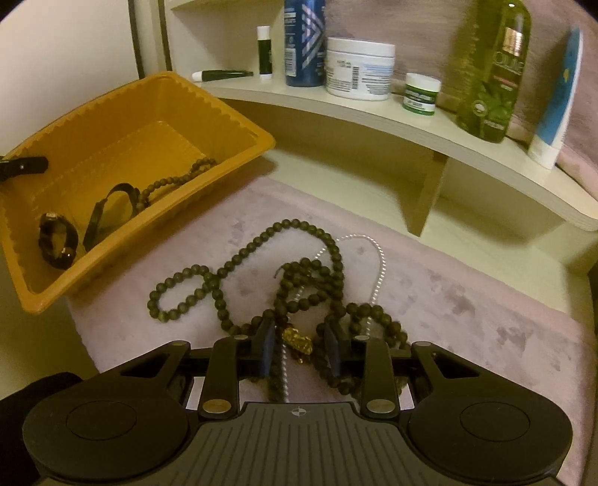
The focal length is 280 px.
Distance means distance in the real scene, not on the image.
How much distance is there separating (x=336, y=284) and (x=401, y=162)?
18.9cm

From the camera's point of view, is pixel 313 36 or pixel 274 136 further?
pixel 274 136

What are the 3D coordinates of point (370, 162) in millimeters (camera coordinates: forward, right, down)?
(321, 92, -112)

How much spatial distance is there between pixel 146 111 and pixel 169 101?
3.6 cm

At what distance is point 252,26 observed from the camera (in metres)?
0.279

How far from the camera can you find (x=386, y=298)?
18.8 cm

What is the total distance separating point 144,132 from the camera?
315mm

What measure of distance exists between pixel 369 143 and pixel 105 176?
0.321 m

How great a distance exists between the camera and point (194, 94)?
0.273 meters

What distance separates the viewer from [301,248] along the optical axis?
8.73 inches

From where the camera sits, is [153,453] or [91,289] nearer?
[153,453]

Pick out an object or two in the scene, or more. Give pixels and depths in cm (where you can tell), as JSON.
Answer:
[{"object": "green bottle", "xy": [493, 71], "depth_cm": 13.3}, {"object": "pink cloth", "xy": [467, 299], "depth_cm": 18.4}, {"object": "gold charm", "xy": [299, 342], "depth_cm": 16.2}, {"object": "small green-labelled pot", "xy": [421, 94], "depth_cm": 18.8}, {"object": "dark chunky bracelet", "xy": [58, 241]}]

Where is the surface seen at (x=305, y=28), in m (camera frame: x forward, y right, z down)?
(0.200, 0.010, -0.213)

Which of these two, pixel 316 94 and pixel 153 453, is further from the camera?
pixel 316 94

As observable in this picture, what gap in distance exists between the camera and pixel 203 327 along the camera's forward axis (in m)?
0.174

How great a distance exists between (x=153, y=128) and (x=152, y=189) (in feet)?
0.483

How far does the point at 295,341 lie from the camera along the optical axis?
162 mm

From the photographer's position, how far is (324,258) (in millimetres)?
214
